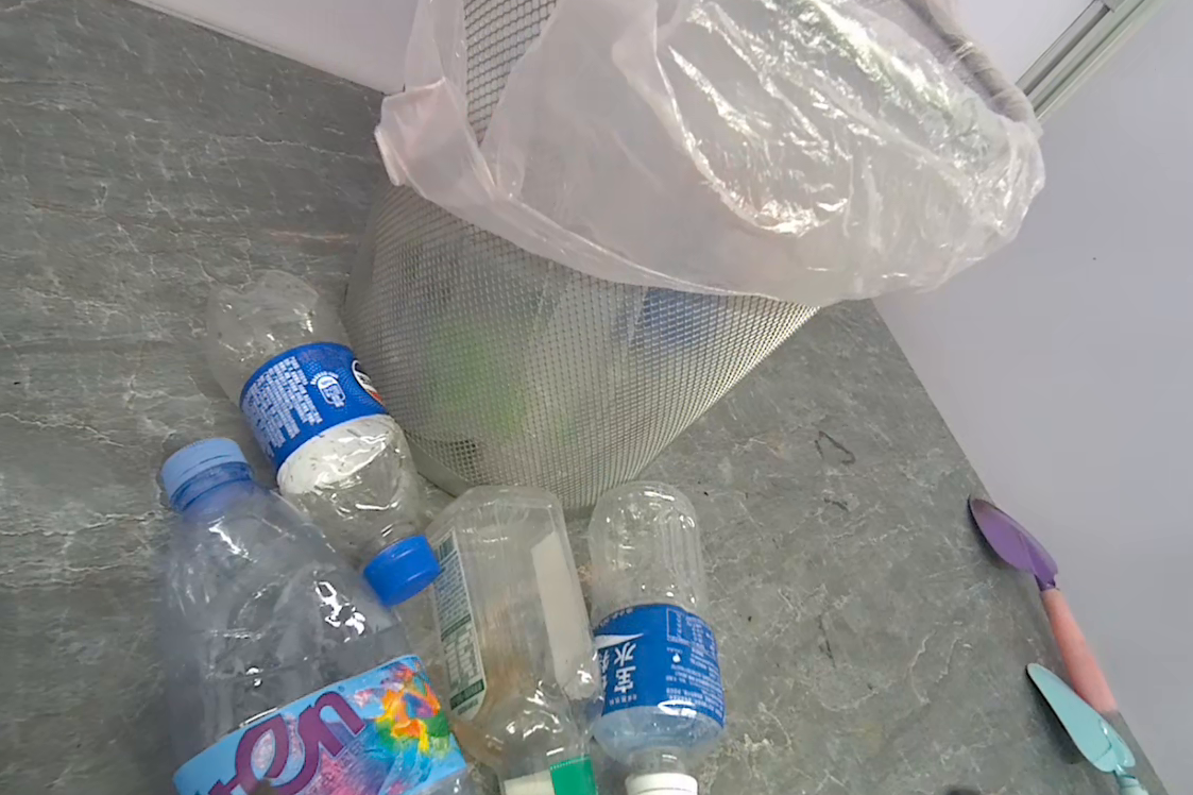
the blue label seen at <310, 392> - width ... 53 millimetres
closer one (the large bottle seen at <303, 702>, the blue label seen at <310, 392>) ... the large bottle
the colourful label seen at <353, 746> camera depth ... 254 millimetres
